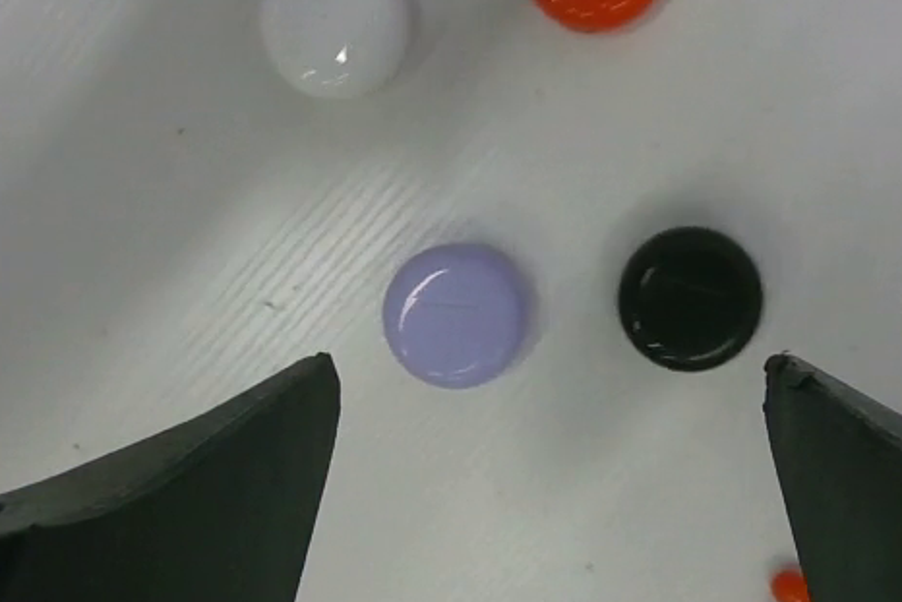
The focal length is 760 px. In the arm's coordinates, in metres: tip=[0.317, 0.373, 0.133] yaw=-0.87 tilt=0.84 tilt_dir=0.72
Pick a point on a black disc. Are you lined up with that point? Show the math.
Black disc: pixel (693, 297)
Going straight down, the gripper lands at: (558, 316)
Error right in the image ≈ 0.045 m
Error up in the image ≈ 0.008 m
Image right, in the arm's axes = (cos(yaw), sin(yaw)) = (cos(-0.87), sin(-0.87)) = (0.645, -0.764)
Image up, in the arm's axes = (-sin(yaw), cos(yaw)) = (0.764, 0.645)
Move = error right × image right + error up × image up = 0.045 × (0.645, -0.764) + 0.008 × (0.764, 0.645) = (0.035, -0.029) m
Target = tip + move = (0.317, 0.373) + (0.035, -0.029) = (0.352, 0.344) m
Distance to move = √(0.035² + (-0.029)²) = 0.045 m
Lined up (within 0.02 m)? 0.045 ≥ 0.02, so no
